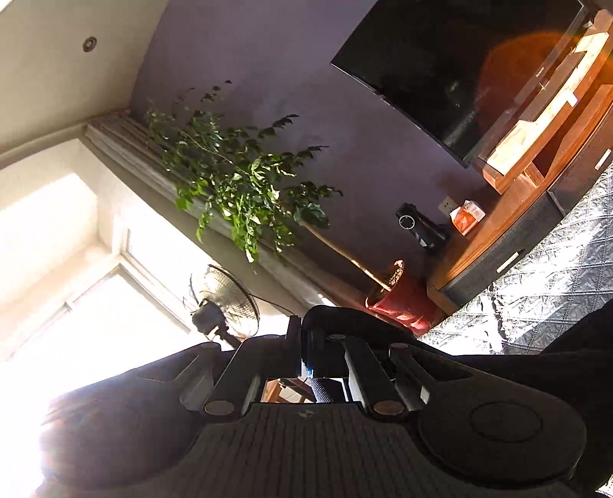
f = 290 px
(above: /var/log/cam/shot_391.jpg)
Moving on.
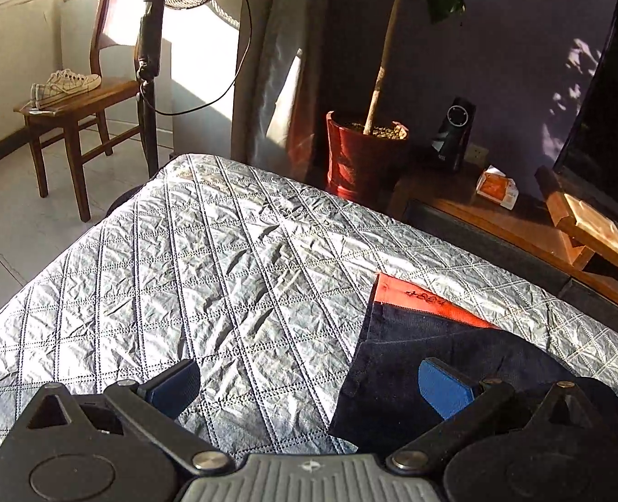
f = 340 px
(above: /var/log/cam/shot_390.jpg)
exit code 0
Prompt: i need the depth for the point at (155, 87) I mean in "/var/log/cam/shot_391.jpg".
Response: around 1.49 m

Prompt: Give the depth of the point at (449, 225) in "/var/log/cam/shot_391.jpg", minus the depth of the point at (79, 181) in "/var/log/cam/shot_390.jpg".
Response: 0.29 m

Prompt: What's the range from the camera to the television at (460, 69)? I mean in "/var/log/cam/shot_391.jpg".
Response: around 0.73 m

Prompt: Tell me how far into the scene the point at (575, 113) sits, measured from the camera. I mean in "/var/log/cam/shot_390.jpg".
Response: around 0.88 m

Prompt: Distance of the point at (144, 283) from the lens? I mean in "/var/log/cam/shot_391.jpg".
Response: around 2.61 m

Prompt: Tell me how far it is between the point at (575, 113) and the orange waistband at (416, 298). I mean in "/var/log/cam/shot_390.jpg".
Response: around 1.14 m

